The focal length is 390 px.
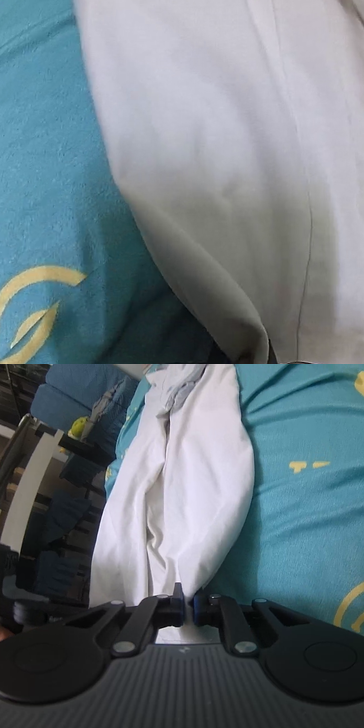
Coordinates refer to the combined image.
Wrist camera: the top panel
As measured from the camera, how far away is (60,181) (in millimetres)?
215

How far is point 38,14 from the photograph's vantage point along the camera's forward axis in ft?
0.789

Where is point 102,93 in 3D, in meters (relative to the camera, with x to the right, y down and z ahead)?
(-0.036, -0.041, 0.172)

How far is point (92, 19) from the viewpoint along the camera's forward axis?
0.182 m

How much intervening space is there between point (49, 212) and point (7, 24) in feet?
0.465

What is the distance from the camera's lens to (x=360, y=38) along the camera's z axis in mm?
215

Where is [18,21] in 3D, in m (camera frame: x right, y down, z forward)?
(-0.116, -0.115, 0.240)

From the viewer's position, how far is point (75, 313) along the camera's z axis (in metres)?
0.196

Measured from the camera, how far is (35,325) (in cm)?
19.6

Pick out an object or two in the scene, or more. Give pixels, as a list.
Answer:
- white garment [248, 109]

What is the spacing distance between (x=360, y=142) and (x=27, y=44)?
21.6 centimetres

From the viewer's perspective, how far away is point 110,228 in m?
0.206

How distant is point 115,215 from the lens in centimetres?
20.7
